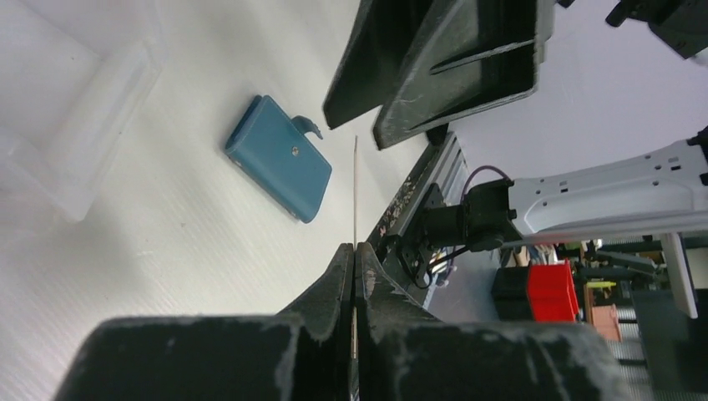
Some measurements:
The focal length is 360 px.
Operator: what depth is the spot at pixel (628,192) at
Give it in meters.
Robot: By my estimate, the spot at pixel (628,192) is 0.394 m from the camera.
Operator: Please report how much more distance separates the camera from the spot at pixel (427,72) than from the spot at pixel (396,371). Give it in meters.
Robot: The depth offset of the spot at pixel (427,72) relative to the spot at pixel (396,371) is 0.117 m.
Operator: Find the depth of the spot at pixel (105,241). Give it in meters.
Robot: The photo places the spot at pixel (105,241) at a depth of 0.216 m.
